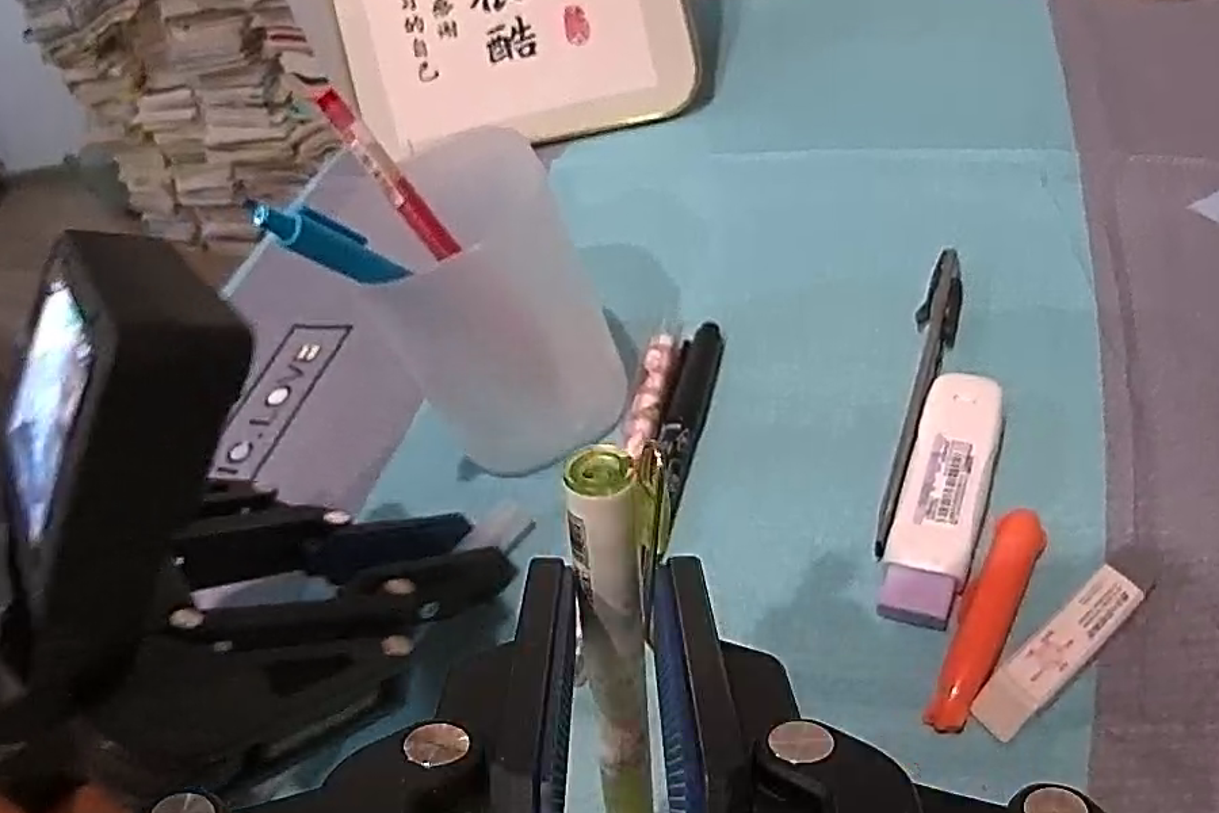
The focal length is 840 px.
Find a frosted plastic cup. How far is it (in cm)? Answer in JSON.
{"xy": [500, 336], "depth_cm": 24.3}
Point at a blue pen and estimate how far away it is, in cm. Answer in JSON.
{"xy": [305, 232], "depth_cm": 20.6}
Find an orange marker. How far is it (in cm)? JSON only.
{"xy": [990, 605], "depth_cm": 19.8}
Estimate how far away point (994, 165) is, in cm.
32.4
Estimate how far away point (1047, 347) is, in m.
0.257
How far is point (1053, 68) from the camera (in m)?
0.359
